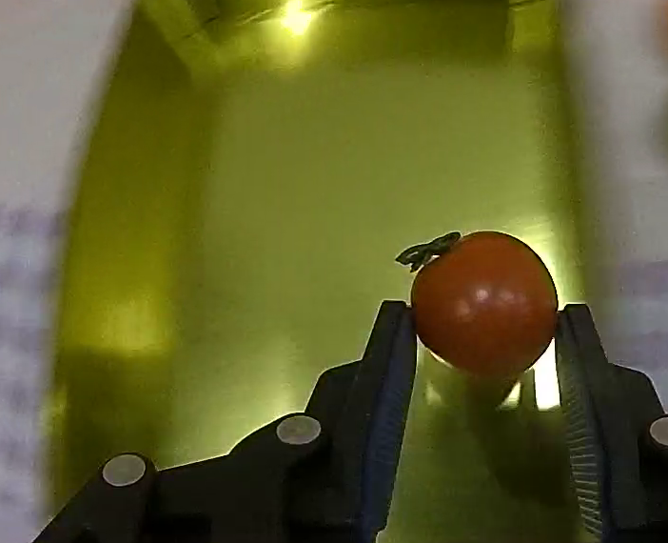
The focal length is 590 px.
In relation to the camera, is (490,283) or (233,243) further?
(233,243)

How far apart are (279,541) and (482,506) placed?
13.3 centimetres

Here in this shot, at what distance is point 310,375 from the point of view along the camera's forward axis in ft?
0.67

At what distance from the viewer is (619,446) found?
7.5 cm

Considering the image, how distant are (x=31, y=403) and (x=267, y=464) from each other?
0.660 feet

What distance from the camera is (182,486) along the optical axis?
0.08 metres

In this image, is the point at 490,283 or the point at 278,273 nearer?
the point at 490,283

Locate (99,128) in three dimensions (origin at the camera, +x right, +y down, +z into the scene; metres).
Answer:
(-0.085, -0.046, 0.193)

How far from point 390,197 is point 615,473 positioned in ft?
0.51

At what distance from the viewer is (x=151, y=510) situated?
77mm

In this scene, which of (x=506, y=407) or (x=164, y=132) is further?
(x=164, y=132)

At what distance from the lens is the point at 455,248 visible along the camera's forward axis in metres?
0.12

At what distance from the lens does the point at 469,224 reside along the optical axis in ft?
0.67

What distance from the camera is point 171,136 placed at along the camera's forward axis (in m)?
0.24

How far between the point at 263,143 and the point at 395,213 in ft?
0.21

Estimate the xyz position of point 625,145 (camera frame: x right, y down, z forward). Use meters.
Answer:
(0.109, -0.046, 0.197)

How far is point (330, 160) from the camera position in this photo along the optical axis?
22.4 centimetres
